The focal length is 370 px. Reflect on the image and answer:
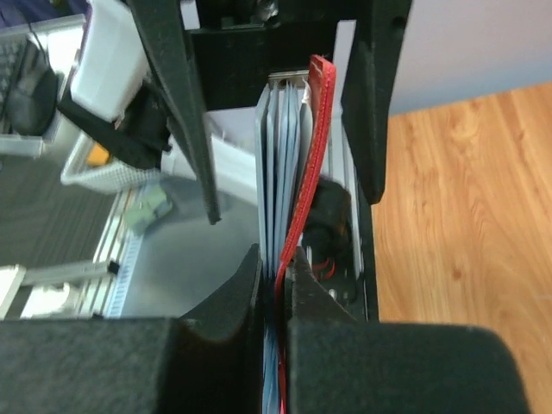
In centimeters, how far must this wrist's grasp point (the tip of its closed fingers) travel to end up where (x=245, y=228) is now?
56.5

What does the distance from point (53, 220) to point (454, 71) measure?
8.330ft

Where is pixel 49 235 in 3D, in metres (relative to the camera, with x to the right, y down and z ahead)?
(-1.418, 0.176, 2.391)

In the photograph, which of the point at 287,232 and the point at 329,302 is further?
the point at 287,232

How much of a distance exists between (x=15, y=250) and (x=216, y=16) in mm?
2817

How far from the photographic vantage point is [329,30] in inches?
7.33

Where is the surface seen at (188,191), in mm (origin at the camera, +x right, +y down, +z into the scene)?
(-192, -34, 834)

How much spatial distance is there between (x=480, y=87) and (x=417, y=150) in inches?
7.36

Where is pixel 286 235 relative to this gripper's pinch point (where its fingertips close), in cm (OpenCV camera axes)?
(0.2, -1.0, -3.5)

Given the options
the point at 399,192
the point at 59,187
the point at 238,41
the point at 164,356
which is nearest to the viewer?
the point at 164,356

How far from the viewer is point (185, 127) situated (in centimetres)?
16.2

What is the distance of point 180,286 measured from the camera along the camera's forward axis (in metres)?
0.70

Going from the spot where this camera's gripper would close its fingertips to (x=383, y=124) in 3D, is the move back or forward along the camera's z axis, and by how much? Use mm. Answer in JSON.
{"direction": "forward", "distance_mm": 20}

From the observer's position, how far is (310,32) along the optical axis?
0.19 meters

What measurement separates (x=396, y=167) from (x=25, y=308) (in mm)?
833

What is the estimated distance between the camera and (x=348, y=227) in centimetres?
61.5

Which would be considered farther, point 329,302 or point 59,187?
point 59,187

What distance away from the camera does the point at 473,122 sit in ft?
2.10

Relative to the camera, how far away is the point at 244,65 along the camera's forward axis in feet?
0.64

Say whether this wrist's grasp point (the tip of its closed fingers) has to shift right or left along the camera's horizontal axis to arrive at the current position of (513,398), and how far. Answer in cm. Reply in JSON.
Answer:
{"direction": "right", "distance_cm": 1.7}

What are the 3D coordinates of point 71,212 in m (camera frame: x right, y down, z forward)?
(-1.307, 0.035, 2.434)

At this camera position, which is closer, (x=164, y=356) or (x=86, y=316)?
(x=164, y=356)

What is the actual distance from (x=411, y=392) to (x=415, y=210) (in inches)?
23.79

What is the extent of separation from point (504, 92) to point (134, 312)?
31.25 inches

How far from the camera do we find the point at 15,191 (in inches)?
113.35

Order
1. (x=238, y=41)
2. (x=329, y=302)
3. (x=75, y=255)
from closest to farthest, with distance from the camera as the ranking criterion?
(x=329, y=302), (x=238, y=41), (x=75, y=255)

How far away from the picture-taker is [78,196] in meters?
2.50
